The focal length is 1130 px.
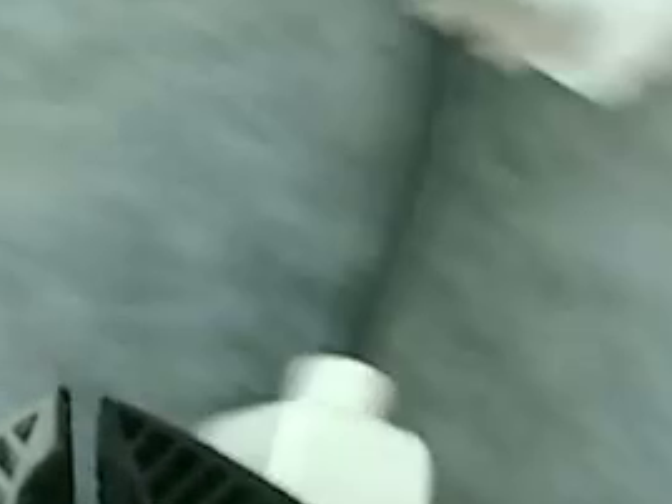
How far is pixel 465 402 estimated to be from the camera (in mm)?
153

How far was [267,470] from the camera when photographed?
113 millimetres

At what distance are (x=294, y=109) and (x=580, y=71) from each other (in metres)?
0.036

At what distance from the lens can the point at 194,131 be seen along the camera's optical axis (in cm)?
14.4

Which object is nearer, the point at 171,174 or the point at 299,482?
the point at 299,482

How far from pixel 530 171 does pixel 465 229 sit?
1.2 centimetres

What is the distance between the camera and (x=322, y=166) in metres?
0.149

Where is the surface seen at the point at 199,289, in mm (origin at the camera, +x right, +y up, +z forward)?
(-17, -5, 143)

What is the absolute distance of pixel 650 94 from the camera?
16.2 centimetres

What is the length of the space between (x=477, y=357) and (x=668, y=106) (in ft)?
0.146

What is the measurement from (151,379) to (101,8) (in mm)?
48

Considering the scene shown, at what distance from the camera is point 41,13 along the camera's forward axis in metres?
0.139

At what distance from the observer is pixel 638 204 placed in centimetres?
16.1

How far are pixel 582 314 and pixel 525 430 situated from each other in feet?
0.057

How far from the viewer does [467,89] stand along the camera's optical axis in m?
0.155

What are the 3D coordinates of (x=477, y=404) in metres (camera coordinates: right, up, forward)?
(0.018, -0.020, 0.153)

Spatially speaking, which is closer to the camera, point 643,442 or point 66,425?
point 66,425

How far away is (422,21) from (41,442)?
7.8 cm

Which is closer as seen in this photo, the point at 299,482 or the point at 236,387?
the point at 299,482

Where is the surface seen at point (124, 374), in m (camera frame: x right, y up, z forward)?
(-0.027, -0.016, 0.140)

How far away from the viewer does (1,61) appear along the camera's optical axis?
0.452ft
